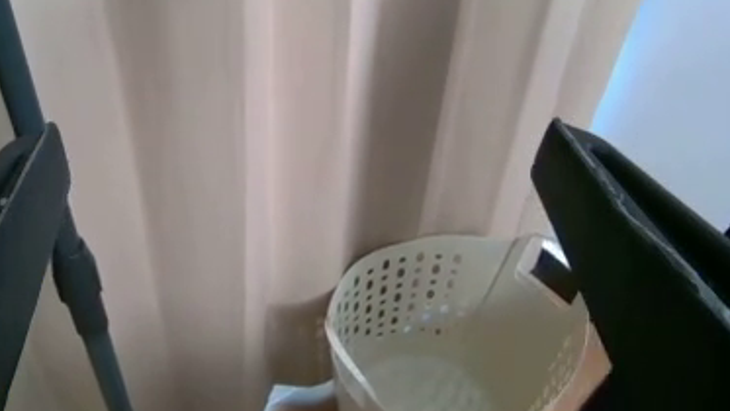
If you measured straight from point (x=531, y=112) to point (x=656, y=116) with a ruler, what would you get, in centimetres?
23.9 centimetres
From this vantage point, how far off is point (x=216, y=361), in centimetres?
104.8 centimetres
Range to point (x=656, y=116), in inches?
47.7 inches
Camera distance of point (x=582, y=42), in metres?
1.113 metres
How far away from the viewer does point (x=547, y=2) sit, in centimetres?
97.0 centimetres
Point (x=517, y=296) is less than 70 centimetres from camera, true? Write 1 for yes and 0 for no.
0
